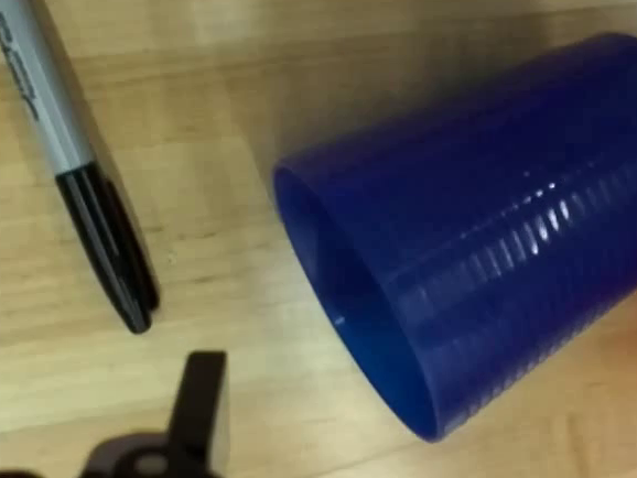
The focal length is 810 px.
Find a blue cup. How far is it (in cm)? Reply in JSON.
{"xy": [484, 217], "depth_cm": 18.0}
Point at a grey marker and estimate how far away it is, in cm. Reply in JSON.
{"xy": [87, 192], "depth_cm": 22.0}
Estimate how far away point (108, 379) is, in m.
0.24
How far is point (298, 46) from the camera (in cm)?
23.3
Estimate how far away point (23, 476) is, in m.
0.11
